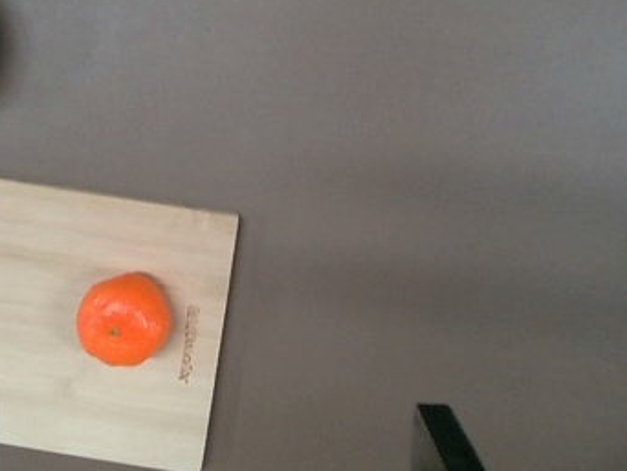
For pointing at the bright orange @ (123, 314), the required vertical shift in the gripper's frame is down.
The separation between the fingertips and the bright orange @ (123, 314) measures 40 centimeters.
